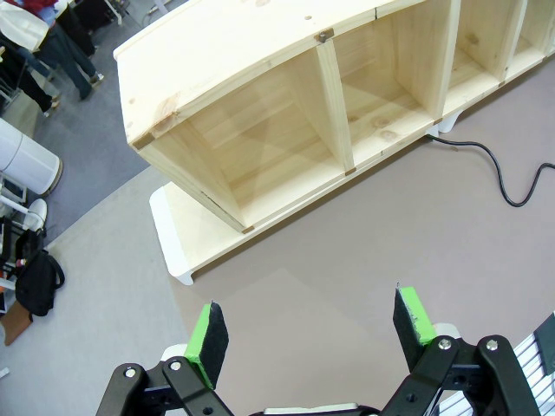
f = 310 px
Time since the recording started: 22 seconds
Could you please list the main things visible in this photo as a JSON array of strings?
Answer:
["wooden shelf unit", "black cable", "gripper fingers with green and black tips", "black bag", "white cylindrical object", "people in the background", "floor"]
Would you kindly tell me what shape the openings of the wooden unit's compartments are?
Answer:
The openings of the compartments are roughly rectangular.
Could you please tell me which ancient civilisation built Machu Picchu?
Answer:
Machu Picchu was built by the Inca civilisation in the 15th century.
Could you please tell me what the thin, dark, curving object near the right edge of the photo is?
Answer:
It is a black cable lying on the floor.
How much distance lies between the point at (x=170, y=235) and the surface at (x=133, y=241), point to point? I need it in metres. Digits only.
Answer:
1.339
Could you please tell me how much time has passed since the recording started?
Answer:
22 seconds have passed since the recording started.
